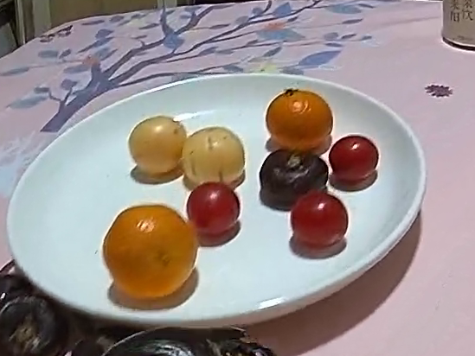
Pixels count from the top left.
the red tomato at (x=317, y=216) width estimate ... 30 millimetres
measured depth of the white plate ... 367 millimetres
